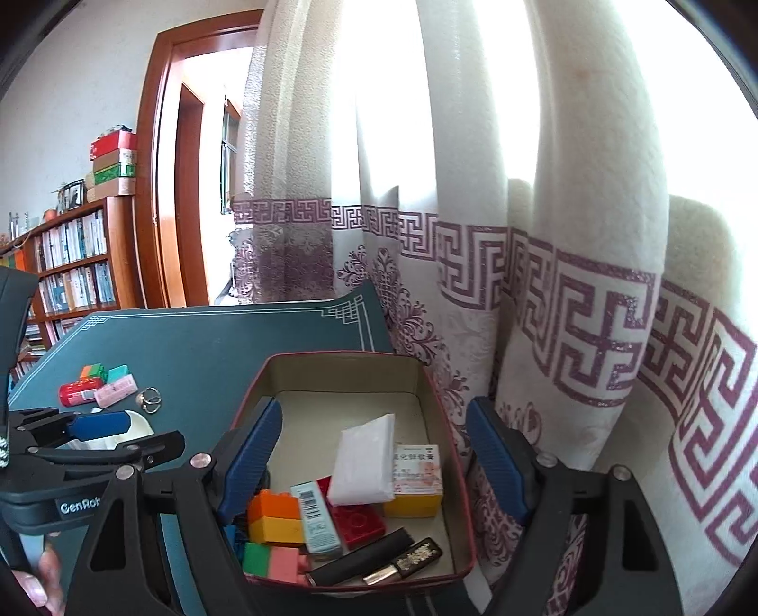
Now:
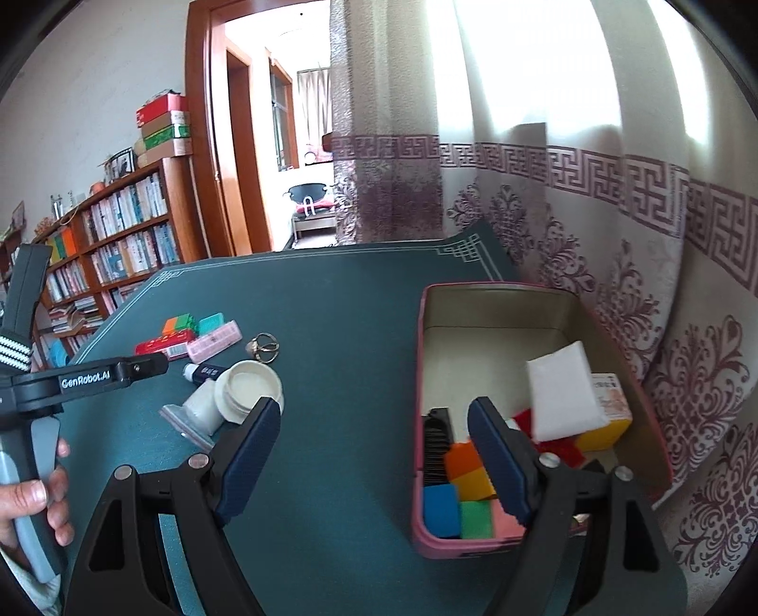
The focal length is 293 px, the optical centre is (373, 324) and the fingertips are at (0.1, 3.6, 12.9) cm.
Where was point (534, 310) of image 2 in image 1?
[380, 376]
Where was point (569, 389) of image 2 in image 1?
[363, 461]
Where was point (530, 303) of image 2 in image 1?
[374, 370]
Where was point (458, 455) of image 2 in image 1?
[253, 507]
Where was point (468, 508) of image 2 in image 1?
[251, 550]
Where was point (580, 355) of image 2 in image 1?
[385, 428]
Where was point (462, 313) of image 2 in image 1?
[307, 379]
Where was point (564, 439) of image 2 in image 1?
[362, 506]
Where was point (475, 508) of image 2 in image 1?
[259, 552]
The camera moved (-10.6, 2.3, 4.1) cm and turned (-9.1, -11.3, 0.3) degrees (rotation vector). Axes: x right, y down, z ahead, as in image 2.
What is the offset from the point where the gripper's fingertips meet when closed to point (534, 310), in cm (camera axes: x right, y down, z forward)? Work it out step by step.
Same point in image 1: (380, 376)
Lens distortion: too large to triangulate
Estimated depth ≈ 29.9 cm
Right of the camera ≈ 18.4 cm
Down from the camera ≈ -1.6 cm
From the fingertips = (right, down, depth) - fingertips = (18.4, -1.6, 29.9) - (0.1, 3.6, 12.9) = (18.3, -5.2, 17.0) cm
Between the fingers? no
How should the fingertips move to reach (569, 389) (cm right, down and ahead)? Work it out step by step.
Same point in image 1: (363, 461)
Lens distortion: too large to triangulate
Estimated depth ≈ 17.2 cm
Right of the camera ≈ 14.1 cm
Down from the camera ≈ 4.7 cm
From the fingertips = (right, down, depth) - fingertips = (14.1, 4.7, 17.2) - (0.1, 3.6, 12.9) = (14.0, 1.1, 4.3) cm
Between the fingers? no
